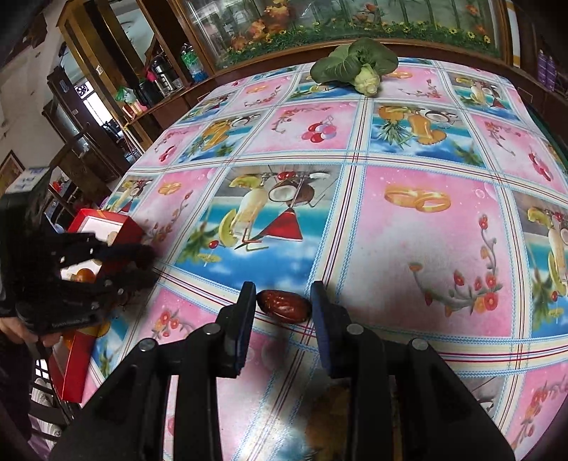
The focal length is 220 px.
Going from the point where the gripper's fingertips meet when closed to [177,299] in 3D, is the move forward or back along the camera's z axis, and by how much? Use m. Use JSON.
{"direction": "forward", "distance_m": 0.021}

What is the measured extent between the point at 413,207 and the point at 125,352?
0.257 metres

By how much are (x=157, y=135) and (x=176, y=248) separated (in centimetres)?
206.1

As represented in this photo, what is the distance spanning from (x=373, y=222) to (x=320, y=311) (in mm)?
76

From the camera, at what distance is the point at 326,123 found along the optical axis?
0.221 meters

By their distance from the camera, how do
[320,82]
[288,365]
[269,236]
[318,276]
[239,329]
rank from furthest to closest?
[320,82], [269,236], [318,276], [288,365], [239,329]

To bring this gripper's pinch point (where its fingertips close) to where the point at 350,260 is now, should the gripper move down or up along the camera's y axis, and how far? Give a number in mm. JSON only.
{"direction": "up", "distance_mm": 20}

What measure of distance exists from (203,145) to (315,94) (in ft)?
0.620

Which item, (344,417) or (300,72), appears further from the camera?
(300,72)

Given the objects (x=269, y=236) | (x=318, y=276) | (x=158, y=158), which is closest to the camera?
(x=318, y=276)

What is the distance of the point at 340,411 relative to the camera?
79 mm

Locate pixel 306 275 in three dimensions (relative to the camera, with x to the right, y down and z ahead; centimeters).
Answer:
(1.5, 2.5, 13.0)

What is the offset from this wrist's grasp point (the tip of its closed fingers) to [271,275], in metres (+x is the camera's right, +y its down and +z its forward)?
(-0.007, -0.010, 0.008)

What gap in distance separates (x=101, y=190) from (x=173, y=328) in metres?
1.159

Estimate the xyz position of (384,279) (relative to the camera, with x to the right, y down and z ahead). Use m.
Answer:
(0.058, 0.026, 0.112)

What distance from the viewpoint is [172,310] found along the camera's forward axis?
0.145m

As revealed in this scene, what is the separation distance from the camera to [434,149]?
152mm

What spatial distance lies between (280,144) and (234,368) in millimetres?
216

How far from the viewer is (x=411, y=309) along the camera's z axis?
0.097 m

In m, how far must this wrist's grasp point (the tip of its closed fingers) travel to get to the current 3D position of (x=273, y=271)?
0.017

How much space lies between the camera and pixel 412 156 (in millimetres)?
156

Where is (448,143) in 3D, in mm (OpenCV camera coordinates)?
(161, -88, 151)

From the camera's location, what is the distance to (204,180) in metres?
0.231

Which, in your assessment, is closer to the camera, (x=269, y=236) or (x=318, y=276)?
(x=318, y=276)

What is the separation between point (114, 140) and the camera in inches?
97.20

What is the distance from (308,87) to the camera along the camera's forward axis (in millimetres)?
315
